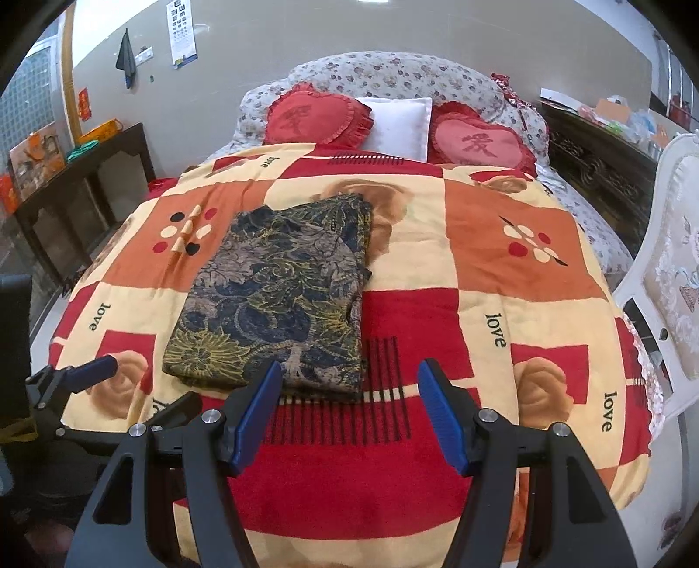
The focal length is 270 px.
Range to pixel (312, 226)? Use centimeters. 38.4 cm from the camera.
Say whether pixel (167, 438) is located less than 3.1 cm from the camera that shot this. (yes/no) no
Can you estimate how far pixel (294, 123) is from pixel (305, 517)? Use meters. 0.978 m
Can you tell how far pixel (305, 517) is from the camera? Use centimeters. Looks like 15.8 cm.
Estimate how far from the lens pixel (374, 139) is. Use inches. I'd say 30.0 in.
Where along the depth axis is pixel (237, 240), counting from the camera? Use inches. About 15.3 in.
